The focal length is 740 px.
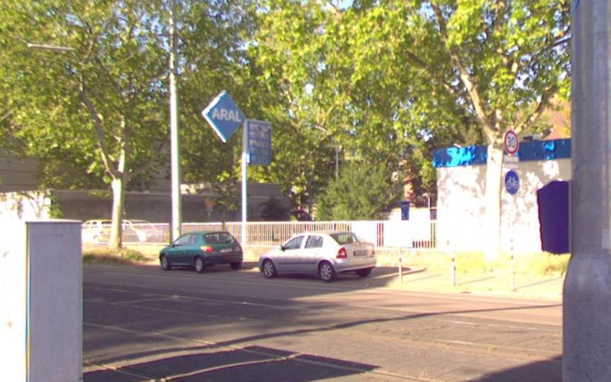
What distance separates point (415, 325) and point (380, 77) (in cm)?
1311

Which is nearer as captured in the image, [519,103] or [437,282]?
[437,282]

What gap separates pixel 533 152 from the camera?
83.2 feet

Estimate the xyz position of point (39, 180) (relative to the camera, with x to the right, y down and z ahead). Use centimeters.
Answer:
(-2438, -87, 7240)

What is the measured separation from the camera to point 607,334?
8774 millimetres

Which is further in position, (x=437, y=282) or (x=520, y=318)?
(x=437, y=282)

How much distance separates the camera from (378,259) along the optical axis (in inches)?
997

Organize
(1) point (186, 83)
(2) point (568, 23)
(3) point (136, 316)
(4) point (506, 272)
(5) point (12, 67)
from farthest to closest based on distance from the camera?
(1) point (186, 83)
(5) point (12, 67)
(4) point (506, 272)
(3) point (136, 316)
(2) point (568, 23)

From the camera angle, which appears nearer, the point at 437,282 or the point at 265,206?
the point at 437,282

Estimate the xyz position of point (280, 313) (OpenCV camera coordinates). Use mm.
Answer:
(-362, 1866, 11762)

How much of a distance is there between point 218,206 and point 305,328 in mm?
43809

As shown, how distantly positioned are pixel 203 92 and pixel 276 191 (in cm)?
2777

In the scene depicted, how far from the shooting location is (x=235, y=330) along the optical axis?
977 cm

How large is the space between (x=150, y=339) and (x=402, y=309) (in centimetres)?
466

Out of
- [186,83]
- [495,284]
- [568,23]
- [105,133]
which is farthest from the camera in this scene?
[186,83]

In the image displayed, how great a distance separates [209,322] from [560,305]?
6944 millimetres

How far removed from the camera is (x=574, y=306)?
45.4 feet

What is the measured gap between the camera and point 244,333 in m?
9.66

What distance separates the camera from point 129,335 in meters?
9.83

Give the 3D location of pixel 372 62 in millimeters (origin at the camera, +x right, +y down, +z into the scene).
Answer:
(1784, -3274, 19531)

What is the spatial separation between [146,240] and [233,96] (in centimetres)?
797

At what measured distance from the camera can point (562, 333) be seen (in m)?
8.84

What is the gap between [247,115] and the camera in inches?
1465
